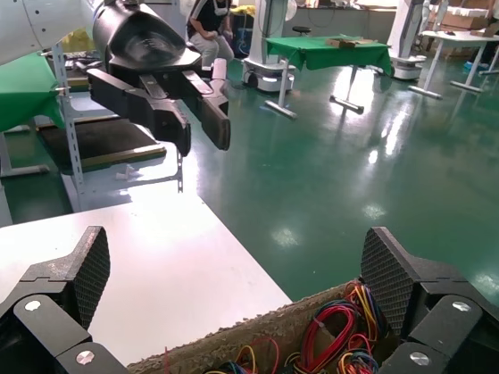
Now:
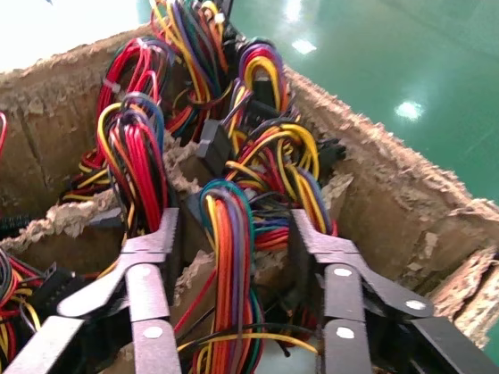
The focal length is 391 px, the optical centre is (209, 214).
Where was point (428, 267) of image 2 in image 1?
out of view
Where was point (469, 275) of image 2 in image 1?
out of view
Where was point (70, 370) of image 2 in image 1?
on the gripper
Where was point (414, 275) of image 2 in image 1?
out of view
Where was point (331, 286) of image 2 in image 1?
on the gripper
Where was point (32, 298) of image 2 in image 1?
out of view
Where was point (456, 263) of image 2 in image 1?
out of view
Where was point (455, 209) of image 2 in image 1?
out of view
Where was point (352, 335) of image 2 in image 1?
on the gripper
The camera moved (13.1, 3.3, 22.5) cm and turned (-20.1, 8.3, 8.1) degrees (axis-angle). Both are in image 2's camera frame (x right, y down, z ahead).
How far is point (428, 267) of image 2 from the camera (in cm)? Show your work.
Match in image 1: out of view, so can't triangulate
Depth: about 21.1 cm
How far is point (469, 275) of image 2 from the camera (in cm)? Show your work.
Match in image 1: out of view, so can't triangulate
Depth: about 17.6 cm
